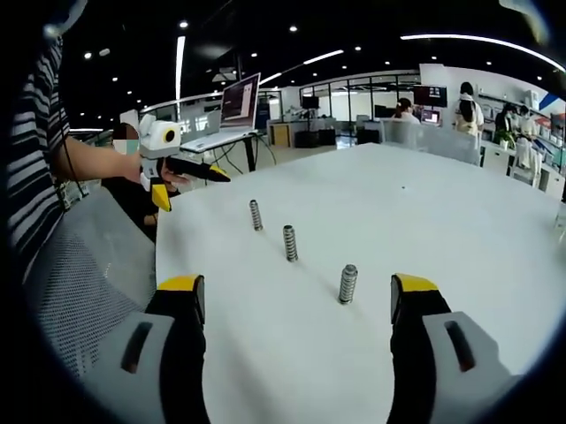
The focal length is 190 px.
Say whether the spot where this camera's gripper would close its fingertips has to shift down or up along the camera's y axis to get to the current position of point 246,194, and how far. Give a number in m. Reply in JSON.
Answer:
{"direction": "up", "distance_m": 0.088}

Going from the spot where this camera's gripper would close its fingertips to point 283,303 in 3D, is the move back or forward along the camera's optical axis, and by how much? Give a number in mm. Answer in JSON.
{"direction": "forward", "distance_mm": 75}

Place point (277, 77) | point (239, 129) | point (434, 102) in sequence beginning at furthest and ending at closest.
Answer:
point (277, 77)
point (434, 102)
point (239, 129)

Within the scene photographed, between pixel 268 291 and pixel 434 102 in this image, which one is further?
pixel 434 102

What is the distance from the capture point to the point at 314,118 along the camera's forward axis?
16.534 feet

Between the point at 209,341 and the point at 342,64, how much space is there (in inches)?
243.73

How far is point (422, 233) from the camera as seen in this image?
0.946 ft

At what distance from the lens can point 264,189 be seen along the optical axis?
0.57 m

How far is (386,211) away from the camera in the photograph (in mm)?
387

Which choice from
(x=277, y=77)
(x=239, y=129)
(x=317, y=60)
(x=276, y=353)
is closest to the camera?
(x=276, y=353)

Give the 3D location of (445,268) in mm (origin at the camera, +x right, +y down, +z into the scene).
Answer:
(232, 97, 198)

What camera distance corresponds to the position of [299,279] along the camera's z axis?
23.5cm

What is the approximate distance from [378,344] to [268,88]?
253.02 inches

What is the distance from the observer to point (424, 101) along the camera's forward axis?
2.56 m

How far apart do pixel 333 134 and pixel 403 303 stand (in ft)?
17.57

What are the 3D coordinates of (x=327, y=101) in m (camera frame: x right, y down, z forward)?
(1.160, -3.266, 5.267)

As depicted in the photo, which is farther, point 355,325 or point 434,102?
point 434,102

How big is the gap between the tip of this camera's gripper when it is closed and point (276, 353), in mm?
87

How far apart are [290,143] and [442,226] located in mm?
5007

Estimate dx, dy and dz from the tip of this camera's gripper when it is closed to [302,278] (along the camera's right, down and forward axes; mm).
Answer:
(10, 39, 112)

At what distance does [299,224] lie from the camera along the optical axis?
1.216 feet

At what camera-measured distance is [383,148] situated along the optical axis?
109.6 centimetres

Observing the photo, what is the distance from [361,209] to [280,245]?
0.677 feet

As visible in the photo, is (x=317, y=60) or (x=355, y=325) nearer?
(x=355, y=325)

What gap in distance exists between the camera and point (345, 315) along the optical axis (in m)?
0.17

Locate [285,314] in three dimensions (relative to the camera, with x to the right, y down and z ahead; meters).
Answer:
(-0.007, 0.125, 0.185)

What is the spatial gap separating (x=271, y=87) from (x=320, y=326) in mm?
6484
